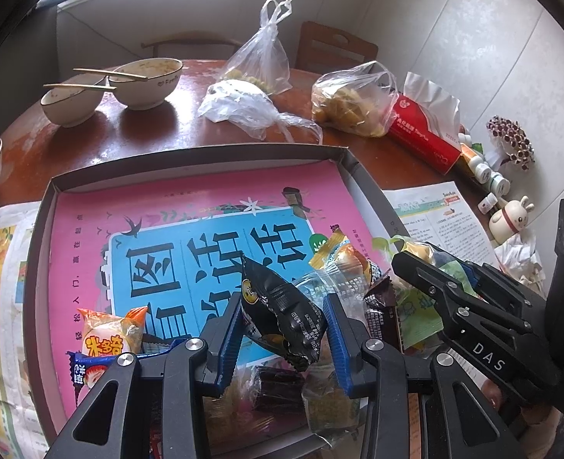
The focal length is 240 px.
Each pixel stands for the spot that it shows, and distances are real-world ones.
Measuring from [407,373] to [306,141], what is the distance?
9.53 inches

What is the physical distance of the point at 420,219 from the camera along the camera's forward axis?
0.285 meters

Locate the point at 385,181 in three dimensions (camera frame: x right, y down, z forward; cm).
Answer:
(14.7, -6.9, 31.2)

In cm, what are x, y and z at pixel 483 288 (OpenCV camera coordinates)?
(15.9, 4.5, 13.4)

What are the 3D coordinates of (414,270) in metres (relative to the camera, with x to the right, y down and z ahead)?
(0.089, 0.027, 0.141)

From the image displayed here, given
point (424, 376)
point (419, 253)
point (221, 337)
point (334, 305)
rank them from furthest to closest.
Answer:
1. point (419, 253)
2. point (334, 305)
3. point (221, 337)
4. point (424, 376)

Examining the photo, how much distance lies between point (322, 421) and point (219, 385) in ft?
0.262

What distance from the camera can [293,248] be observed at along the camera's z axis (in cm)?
19.1

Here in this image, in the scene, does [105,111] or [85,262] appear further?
[105,111]

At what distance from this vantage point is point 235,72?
1.082ft

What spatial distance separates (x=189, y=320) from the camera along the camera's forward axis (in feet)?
0.454

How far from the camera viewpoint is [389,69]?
2.862 feet

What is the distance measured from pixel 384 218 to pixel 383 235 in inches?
0.66

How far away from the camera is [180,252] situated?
163 millimetres

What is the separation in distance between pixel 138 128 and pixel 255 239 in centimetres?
23.0

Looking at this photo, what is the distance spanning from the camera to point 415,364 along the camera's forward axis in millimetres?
66

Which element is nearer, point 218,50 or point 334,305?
point 334,305

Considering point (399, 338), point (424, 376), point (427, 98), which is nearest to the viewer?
point (424, 376)

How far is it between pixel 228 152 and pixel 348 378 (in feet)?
0.644

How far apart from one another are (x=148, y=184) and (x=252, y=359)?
166 millimetres

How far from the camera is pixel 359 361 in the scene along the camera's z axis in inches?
2.78

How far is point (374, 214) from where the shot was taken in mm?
227

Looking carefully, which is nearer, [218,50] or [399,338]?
[399,338]
